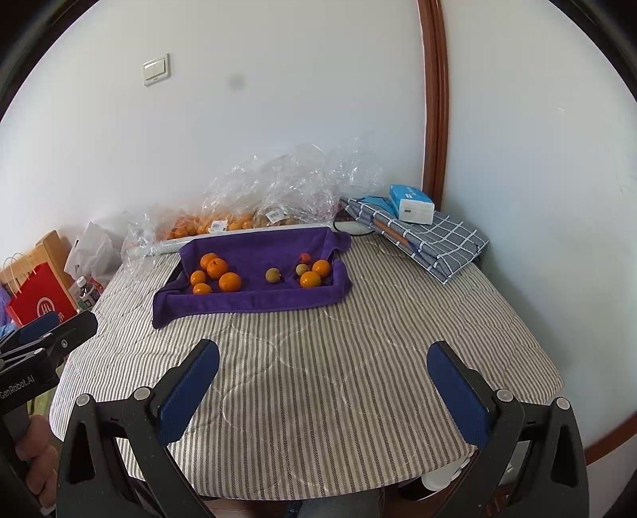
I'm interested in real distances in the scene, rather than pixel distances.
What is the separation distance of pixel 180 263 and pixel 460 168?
29.67 inches

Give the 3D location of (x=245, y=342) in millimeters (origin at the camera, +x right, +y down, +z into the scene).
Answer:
(-116, 105, 344)

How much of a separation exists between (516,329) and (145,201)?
3.266ft

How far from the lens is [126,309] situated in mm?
395

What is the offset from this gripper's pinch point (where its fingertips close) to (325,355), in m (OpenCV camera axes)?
(0.003, 0.077, 0.192)

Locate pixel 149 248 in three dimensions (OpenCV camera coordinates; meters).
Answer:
(-0.435, -0.059, 0.501)

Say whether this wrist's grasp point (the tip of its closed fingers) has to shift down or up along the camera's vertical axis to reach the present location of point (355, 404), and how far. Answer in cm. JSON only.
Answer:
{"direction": "down", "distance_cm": 12.2}

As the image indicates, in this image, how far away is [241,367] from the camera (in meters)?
0.30

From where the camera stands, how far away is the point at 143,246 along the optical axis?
0.49 metres

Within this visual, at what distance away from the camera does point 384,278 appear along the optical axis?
44.6 centimetres

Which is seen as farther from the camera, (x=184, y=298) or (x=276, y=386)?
(x=184, y=298)

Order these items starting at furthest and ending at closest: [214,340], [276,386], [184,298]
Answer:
[184,298] → [214,340] → [276,386]

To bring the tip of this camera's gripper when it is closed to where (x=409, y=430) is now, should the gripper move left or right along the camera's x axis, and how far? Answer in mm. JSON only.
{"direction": "right", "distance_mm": 98}

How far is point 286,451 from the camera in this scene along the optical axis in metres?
0.21

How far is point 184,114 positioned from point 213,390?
2.204 feet

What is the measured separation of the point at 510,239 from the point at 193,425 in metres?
0.68

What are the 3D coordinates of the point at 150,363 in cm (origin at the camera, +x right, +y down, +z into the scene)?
(-27.1, 14.4, 29.7)

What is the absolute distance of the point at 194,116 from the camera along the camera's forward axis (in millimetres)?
505

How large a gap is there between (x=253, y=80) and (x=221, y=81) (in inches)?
3.48

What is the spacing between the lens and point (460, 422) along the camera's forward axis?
0.07 m

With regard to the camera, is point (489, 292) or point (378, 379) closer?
point (378, 379)

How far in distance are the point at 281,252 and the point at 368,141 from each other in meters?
0.41

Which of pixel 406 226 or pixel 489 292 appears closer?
pixel 489 292

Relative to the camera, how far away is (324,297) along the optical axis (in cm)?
38.2

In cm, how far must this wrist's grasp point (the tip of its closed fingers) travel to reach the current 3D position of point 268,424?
19.1

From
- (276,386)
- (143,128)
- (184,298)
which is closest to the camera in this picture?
(276,386)

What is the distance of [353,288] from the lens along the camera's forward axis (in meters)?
0.43
